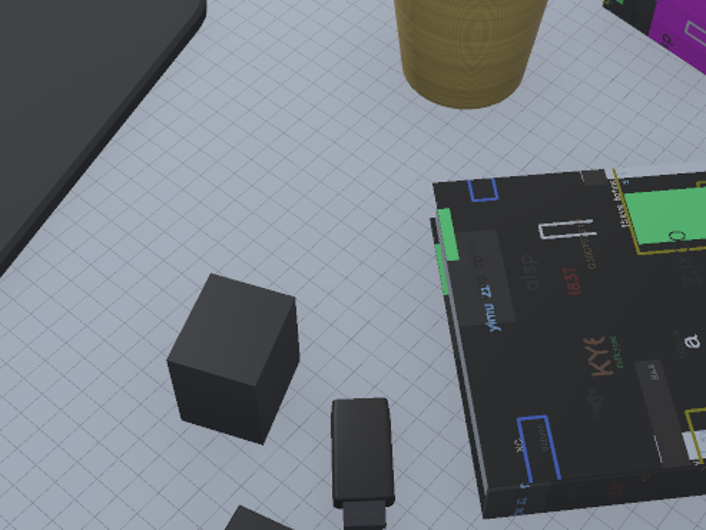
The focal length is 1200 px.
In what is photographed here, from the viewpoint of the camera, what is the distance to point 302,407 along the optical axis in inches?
16.77

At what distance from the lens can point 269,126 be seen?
503 millimetres

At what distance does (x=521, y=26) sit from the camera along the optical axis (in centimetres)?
47.0

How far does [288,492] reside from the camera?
16.03 inches

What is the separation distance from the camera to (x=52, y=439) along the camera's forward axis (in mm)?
420

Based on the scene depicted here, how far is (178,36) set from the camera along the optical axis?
1.709ft

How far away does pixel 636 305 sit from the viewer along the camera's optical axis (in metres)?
0.422

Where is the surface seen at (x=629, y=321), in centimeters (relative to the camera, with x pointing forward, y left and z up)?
(41.9, -9.7, -2.0)

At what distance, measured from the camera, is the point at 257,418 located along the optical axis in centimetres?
40.2

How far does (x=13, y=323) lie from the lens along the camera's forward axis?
44.7cm
